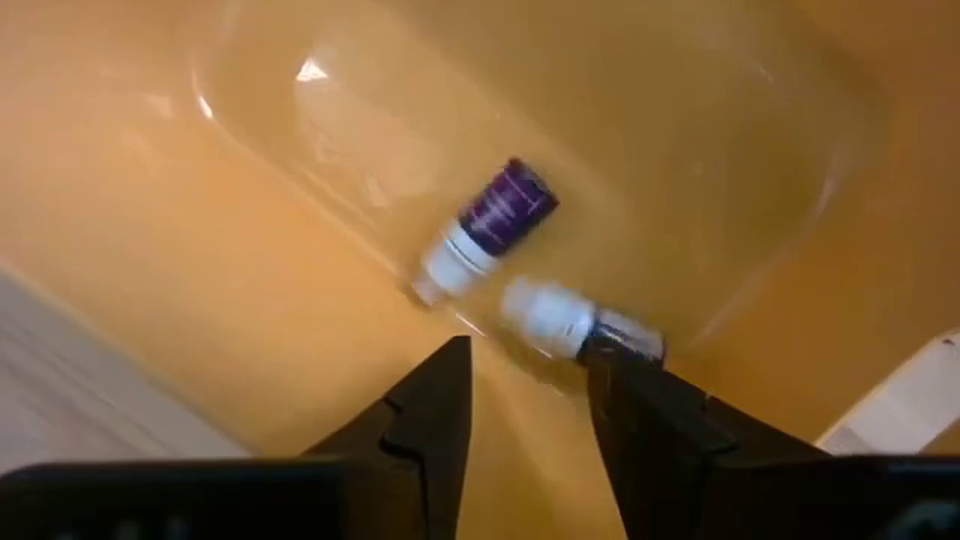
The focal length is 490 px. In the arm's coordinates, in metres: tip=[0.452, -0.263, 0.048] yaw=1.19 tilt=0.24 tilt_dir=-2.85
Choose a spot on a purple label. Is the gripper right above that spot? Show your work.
Purple label: at (491, 225)
Spot straight below the gripper: (541, 316)
Error right in the picture ≈ -0.014 m
Error up in the picture ≈ 0.027 m
Picture right, in the arm's axes = (cos(yaw), sin(yaw)) = (cos(1.19), sin(1.19)) = (0.372, 0.928)
Picture up, in the arm's axes = (-sin(yaw), cos(yaw)) = (-0.928, 0.372)
Move = error right × picture right + error up × picture up = -0.014 × (0.372, 0.928) + 0.027 × (-0.928, 0.372) = (-0.030, -0.003) m
Goal = tip + move = (0.452, -0.263) + (-0.030, -0.003) = (0.422, -0.266) m
Length of the move = √((-0.030)² + (-0.003)²) = 0.030 m
Lined up (within 0.02 m)? 0.030 ≥ 0.02, so no
